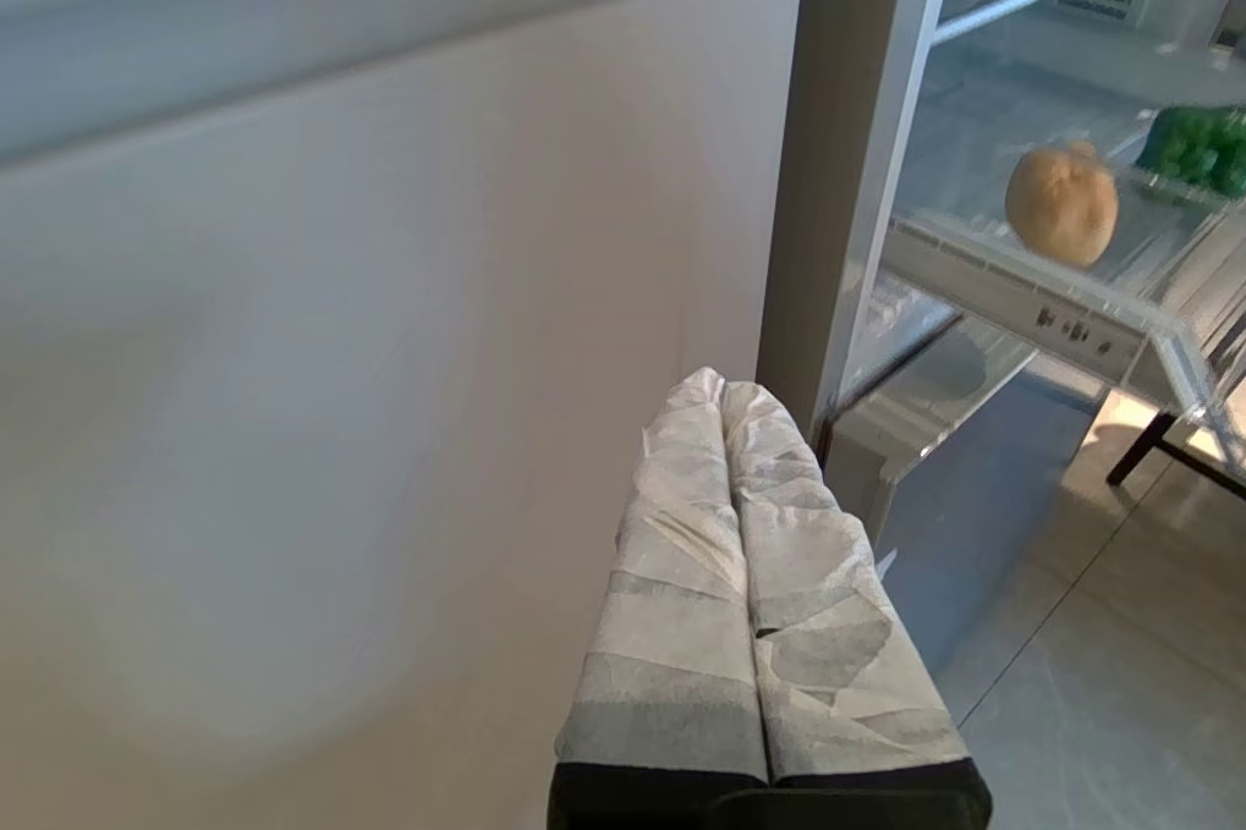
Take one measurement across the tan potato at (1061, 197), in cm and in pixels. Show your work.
Real span ~ 7.5 cm
Edge pixels: (1010, 181), (1117, 216)
Span in pixels = sqrt((1117 - 1010)**2 + (216 - 181)**2) = 113 px
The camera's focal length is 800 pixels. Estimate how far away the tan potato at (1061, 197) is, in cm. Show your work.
Distance = focal length * real span / span in pixels = 800 * 7.5 / 113 = 53.1 cm
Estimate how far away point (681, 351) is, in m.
0.42
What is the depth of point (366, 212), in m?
0.25
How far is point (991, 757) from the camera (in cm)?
118.6
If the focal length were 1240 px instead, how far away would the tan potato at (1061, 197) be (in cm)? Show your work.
Distance = focal length * real span / span in pixels = 1240 * 7.5 / 113 = 82.3 cm
